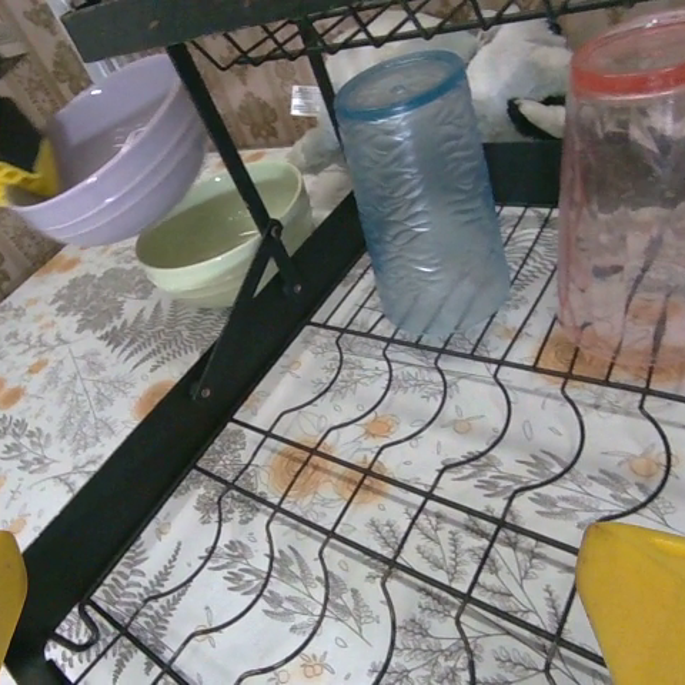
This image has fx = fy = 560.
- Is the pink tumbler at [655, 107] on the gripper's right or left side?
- right
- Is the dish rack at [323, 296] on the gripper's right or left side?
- right
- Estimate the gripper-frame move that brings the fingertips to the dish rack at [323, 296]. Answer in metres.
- right: 0.022 metres / down: 0.066 metres / forward: 0.304 metres
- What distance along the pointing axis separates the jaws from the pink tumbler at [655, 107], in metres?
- around 0.151 metres
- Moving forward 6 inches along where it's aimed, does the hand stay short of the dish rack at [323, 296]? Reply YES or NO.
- YES
